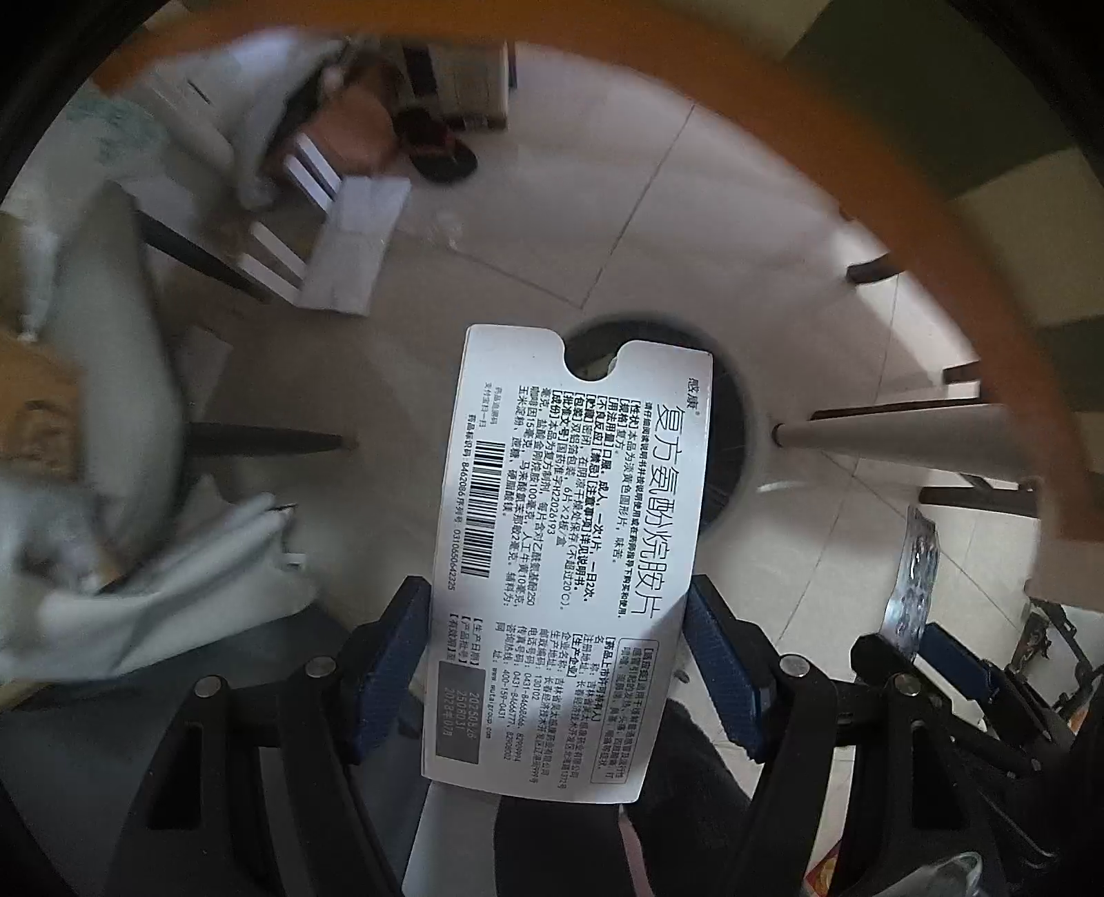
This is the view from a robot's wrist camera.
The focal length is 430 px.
Test: the flattened white medicine box at (573, 553) width greater than 200 mm? Return JSON. Answer: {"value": false}
Which is nearer to the camera, would you say: the flattened white medicine box at (573, 553) or the round dark bin at (725, 442)? Return JSON. Answer: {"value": "flattened white medicine box"}
